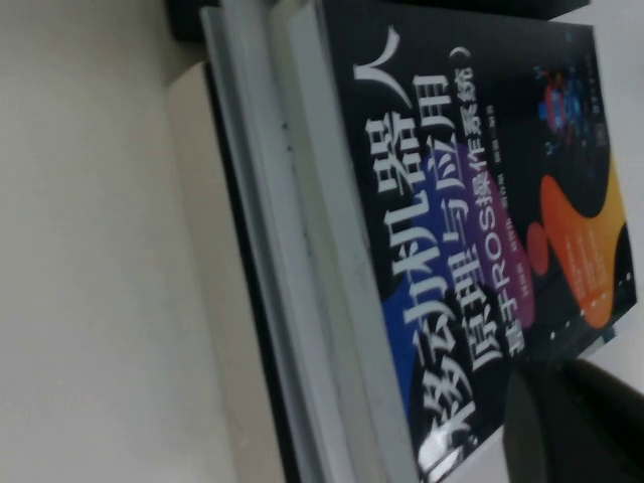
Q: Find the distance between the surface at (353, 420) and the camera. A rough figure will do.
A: 22 centimetres
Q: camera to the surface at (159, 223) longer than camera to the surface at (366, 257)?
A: yep
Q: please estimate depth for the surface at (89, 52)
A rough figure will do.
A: 26 centimetres
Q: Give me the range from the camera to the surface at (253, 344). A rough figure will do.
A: 25 centimetres
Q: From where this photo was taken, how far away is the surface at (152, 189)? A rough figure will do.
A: 27 centimetres
